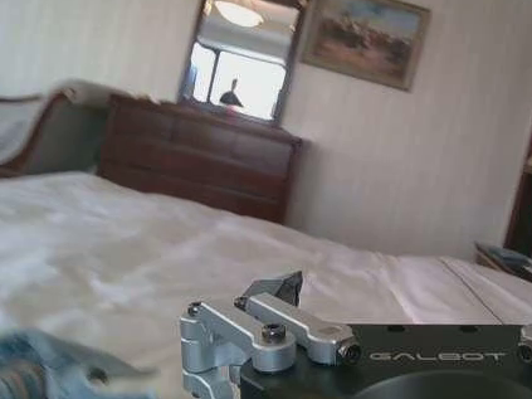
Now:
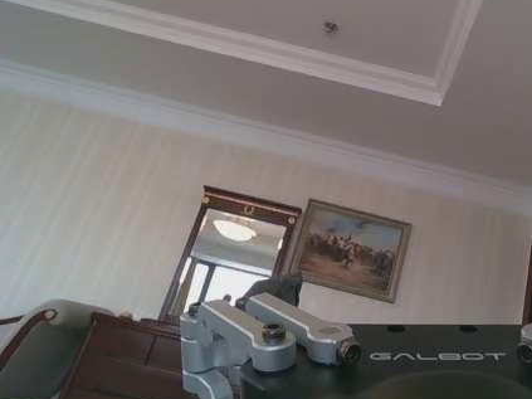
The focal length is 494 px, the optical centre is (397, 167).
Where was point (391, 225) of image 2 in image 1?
[409, 11]
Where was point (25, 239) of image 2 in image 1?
[23, 16]
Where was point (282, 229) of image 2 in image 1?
[292, 13]
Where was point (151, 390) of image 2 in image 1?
[181, 166]
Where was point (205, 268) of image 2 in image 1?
[211, 54]
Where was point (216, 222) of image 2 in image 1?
[220, 4]
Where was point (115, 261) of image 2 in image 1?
[122, 42]
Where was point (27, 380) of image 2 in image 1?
[62, 154]
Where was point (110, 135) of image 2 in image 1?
out of view
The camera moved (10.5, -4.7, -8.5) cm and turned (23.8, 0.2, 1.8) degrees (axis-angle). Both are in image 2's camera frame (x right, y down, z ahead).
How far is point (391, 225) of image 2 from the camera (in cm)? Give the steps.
In image 1: (409, 11)
Lens distortion: small
Corrected for the turn = (409, 11) rotated by (-23.8, -0.2, -1.8) degrees = (405, 221)
Disparity in x = 405 - 391 = 14 px
Pixels from centre = 405 - 397 = 8 px
Depth = (focal length * move right - pixels from centre * move ahead) / disparity = (494 * 10.5 - 8 * (-8.5)) / 14 = (5187 - (-68)) / 14 = 5255 / 14 = 375.4 cm
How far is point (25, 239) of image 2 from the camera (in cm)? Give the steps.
In image 1: (23, 16)
Lens distortion: too large to triangulate
Depth by eye ~ 341.8 cm
